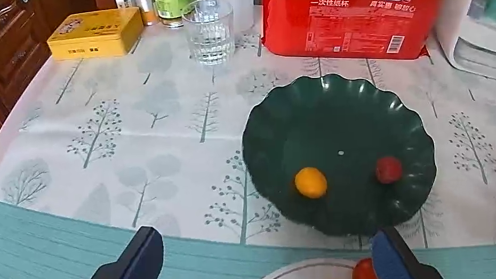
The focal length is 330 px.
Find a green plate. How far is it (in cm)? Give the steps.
Location: (332, 123)
Opposite edges: (248, 118), (430, 190)
Size in pixels = sqrt((430 - 248)^2 + (190 - 118)^2) = 196 px
Actual size: about 24.0 cm
Distance from the camera = focal length * actual size / size in pixels = 330 * 24.0 / 196 = 40.4 cm
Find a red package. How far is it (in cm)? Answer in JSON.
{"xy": [305, 20], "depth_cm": 45.9}
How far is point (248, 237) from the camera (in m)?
0.346
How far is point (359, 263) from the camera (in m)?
0.304
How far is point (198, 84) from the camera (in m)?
0.493
